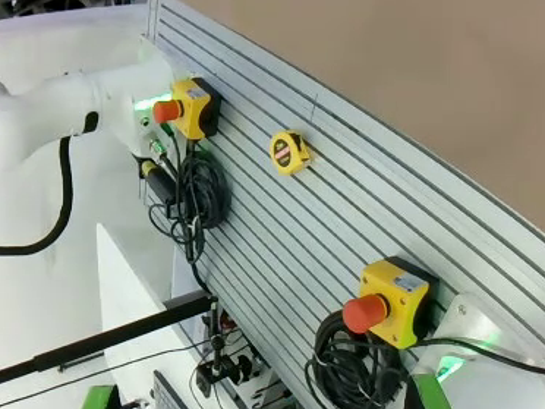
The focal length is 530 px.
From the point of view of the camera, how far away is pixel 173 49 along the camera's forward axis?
96.6cm

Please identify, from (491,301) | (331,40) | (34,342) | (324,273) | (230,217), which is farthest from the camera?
(34,342)

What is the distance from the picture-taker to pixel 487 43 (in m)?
0.325

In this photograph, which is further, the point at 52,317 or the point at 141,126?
the point at 52,317

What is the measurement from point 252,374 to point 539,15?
2.812 ft

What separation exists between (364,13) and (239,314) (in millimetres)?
709

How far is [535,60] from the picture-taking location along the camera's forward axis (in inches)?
11.81

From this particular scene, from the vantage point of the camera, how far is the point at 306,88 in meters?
0.699

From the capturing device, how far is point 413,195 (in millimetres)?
590

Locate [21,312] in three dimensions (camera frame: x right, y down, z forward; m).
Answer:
(-1.161, 0.490, 2.225)

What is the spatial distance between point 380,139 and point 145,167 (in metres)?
0.666

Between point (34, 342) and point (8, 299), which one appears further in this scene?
point (34, 342)

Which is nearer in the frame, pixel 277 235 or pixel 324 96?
pixel 324 96

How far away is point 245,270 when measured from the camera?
946 mm

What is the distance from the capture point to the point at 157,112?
2.822 feet

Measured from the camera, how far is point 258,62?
2.529 feet

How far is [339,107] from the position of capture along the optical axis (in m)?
0.656

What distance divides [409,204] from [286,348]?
405 mm

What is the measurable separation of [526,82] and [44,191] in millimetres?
2096

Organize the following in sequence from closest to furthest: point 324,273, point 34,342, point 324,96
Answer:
point 324,96, point 324,273, point 34,342

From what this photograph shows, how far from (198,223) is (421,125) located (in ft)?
2.104

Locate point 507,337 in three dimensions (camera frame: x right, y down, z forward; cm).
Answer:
(25.1, 13.8, 51.3)

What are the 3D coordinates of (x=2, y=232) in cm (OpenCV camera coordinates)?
(-112.9, 10.4, 201.8)
